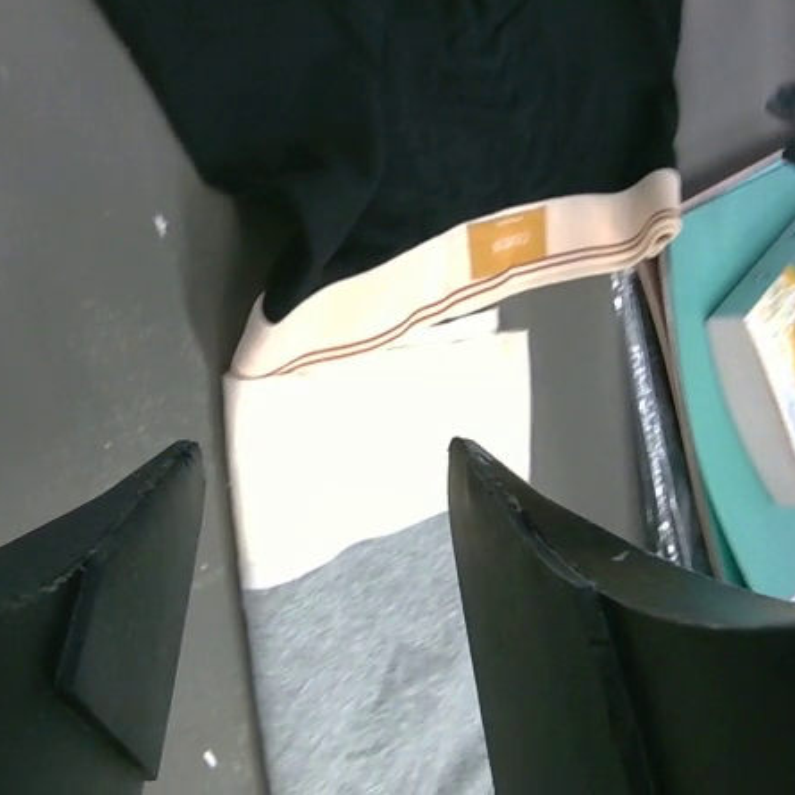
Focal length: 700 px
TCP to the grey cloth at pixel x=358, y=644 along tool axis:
0.6 inches
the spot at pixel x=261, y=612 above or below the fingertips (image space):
below
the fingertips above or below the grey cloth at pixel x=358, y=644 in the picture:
above
